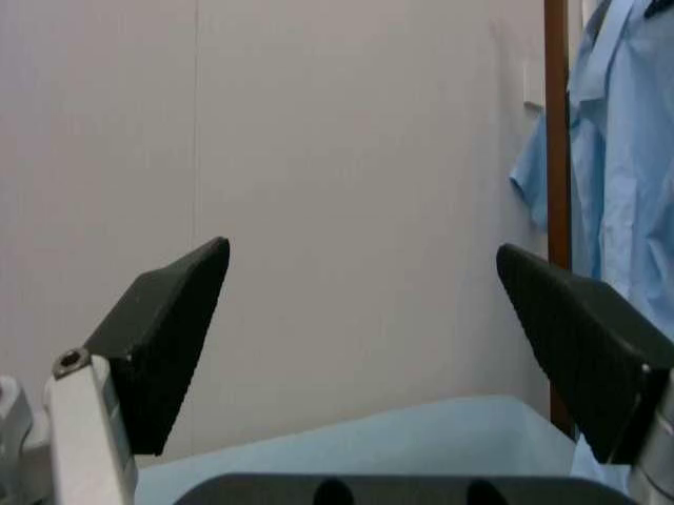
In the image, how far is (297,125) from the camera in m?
0.574

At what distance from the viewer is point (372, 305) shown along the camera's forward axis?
2.111 feet

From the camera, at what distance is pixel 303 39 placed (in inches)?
22.64

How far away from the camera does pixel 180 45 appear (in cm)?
48.1

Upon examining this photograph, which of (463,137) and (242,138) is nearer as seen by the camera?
(242,138)

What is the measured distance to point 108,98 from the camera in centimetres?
44.1

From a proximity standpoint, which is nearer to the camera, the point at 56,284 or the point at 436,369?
the point at 56,284

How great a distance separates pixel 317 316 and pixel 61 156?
0.393 meters

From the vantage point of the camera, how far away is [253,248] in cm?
53.8

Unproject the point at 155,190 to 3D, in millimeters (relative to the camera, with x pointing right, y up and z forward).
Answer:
(-245, 68, 470)

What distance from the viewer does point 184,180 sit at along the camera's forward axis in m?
0.489

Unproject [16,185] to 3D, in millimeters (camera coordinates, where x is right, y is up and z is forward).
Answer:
(-369, 62, 395)

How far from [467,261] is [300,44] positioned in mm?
487

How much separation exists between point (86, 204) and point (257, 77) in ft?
0.903

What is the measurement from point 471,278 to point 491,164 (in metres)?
0.213

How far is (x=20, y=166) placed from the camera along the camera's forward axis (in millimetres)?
397

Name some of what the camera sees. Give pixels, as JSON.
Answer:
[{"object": "shirt", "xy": [620, 138]}]

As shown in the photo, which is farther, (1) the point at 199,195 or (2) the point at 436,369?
(2) the point at 436,369
